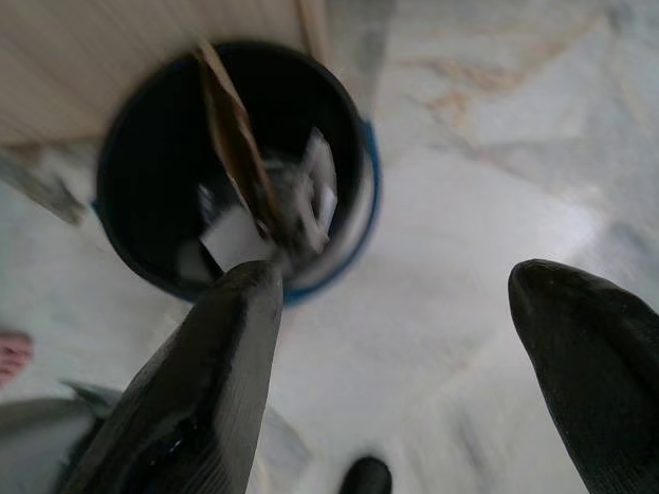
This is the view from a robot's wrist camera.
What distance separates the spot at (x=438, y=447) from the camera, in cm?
62.8
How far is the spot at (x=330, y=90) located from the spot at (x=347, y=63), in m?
0.385
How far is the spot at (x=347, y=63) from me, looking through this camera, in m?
0.803
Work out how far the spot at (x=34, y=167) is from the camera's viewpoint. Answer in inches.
33.1
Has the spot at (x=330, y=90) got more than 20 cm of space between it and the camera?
yes
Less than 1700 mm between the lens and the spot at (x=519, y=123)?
yes
